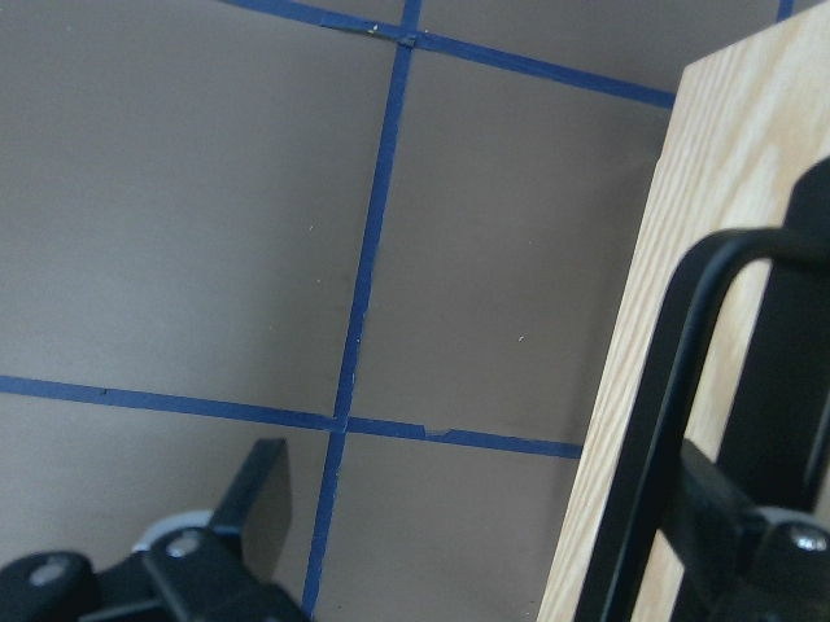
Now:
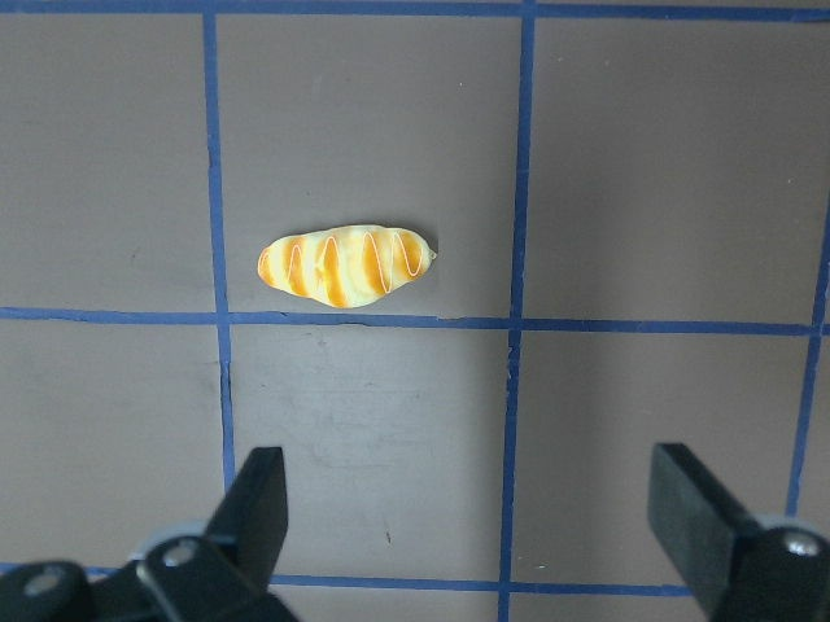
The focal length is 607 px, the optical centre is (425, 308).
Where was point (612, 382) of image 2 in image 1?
[58, 468]
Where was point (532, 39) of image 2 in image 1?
out of view
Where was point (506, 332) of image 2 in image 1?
out of view
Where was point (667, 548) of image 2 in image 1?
on the gripper
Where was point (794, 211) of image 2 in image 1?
[316, 268]
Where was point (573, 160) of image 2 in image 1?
[14, 149]
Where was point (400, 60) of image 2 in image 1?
out of view
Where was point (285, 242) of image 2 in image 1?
out of view
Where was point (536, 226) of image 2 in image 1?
out of view
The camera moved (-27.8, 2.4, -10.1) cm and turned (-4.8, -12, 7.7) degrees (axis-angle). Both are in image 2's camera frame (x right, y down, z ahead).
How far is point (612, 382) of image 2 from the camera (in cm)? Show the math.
In image 1: (58, 468)
Lens distortion: small
With the camera's turn undone = (58, 468) rotated by (4.8, 12, -7.7) degrees = (237, 437)
Parallax in x = 237 - 612 = -375 px
Pixels from centre = 237 - 425 = -188 px
Depth = (focal length * move right - pixels from centre * move ahead) / parallax = (607 * (-27.8) - (-188) * (-10.1)) / (-375) = (-16874.6 - 1898.8) / (-375) = -18773.4 / (-375) = 50.1 cm
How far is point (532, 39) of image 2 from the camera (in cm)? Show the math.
In image 1: out of view, so can't triangulate
Depth: about 45.1 cm
